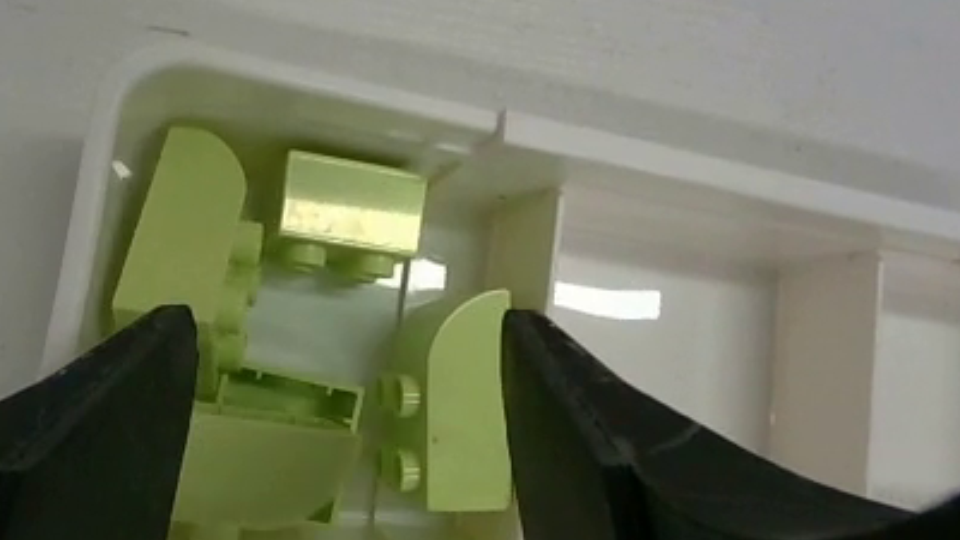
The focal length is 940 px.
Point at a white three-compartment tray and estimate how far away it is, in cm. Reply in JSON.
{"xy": [906, 351], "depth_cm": 27.3}
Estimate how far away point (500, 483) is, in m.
0.200
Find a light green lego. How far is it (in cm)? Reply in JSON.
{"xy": [442, 387], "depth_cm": 20.0}
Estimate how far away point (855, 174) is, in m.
0.281
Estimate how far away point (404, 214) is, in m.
0.207
